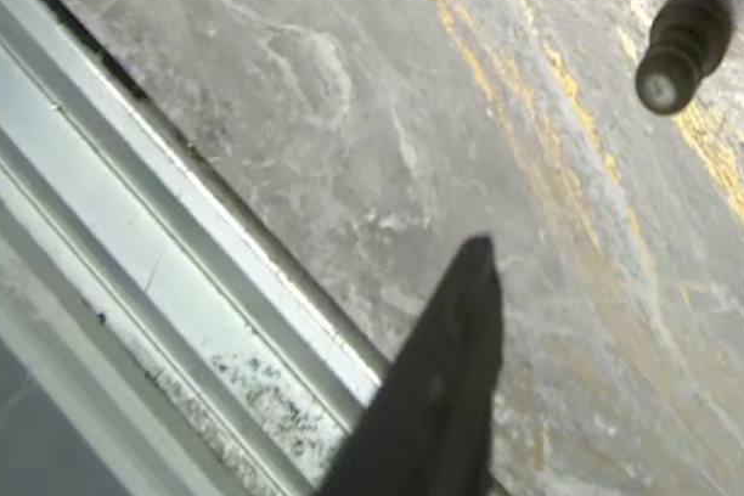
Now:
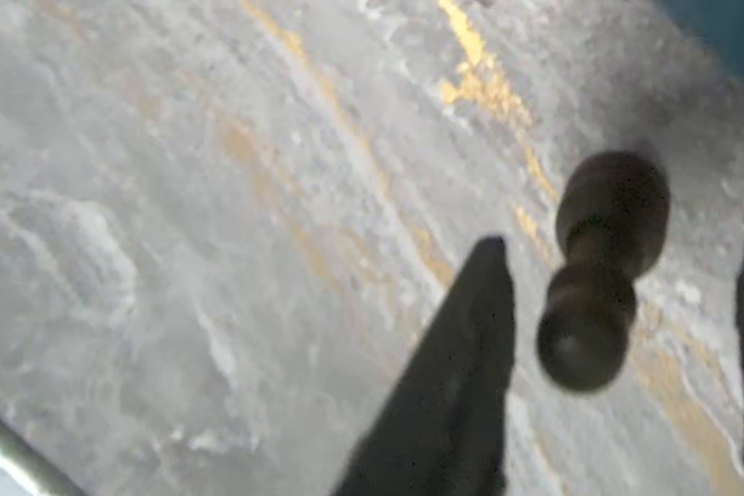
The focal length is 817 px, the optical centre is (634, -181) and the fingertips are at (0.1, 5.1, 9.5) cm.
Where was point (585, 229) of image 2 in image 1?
[670, 30]
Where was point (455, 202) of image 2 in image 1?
[579, 30]
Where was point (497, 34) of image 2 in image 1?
out of view
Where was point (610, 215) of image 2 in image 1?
[688, 23]
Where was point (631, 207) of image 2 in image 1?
[703, 19]
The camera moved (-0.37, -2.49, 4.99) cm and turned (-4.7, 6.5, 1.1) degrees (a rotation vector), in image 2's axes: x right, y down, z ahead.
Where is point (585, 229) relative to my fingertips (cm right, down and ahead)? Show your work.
Match in image 1: (670, 30)
Lens distortion: small
Corrected for the turn = (670, 30) rotated by (4.7, -6.5, -1.1) degrees = (581, -40)
Disparity in y = -40 - 229 = -269 px
Pixels from centre = -40 - (-181) = 141 px
Depth = (focal length * move down - pixels from centre * move ahead) / disparity = (817 * (-2.49) - 141 * 4.99) / (-269) = (-2034.33 - 703.59) / (-269) = -2737.92 / (-269) = 10.2 cm
Right of the camera ≈ -0.6 cm
Down from the camera ≈ 4.7 cm
From the fingertips = (right, down, depth) - fingertips = (-0.6, 4.7, 10.2) - (0.1, 5.1, 9.5) = (-0.7, -0.4, 0.7) cm
Between the fingers? maybe
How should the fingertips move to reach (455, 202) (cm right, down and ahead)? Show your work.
Match in image 1: (579, 30)
Lens distortion: small
Corrected for the turn = (579, 30) rotated by (4.7, -6.5, -1.1) degrees = (490, -36)
Disparity in y = -36 - 202 = -238 px
Pixels from centre = -36 - (-181) = 145 px
Depth = (focal length * move down - pixels from centre * move ahead) / disparity = (817 * (-2.49) - 145 * 4.99) / (-238) = (-2034.33 - 723.55) / (-238) = -2757.88 / (-238) = 11.6 cm
Right of the camera ≈ -2.5 cm
Down from the camera ≈ 5.1 cm
From the fingertips = (right, down, depth) - fingertips = (-2.5, 5.1, 11.6) - (0.1, 5.1, 9.5) = (-2.6, 0.0, 2.1) cm
Between the fingers? no
